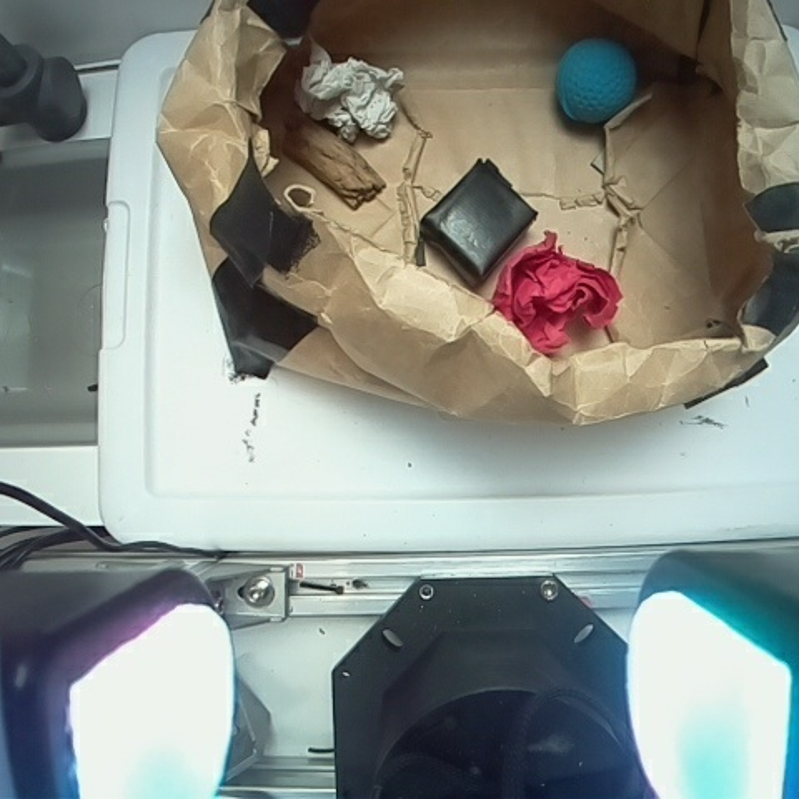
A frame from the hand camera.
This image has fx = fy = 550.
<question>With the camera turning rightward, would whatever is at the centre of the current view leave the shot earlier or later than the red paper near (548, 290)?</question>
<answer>earlier</answer>
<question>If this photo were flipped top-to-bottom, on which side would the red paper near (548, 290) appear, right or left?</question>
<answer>right</answer>
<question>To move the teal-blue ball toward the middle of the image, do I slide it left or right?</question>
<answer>left</answer>
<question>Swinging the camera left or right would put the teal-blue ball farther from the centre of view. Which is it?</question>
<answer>left</answer>
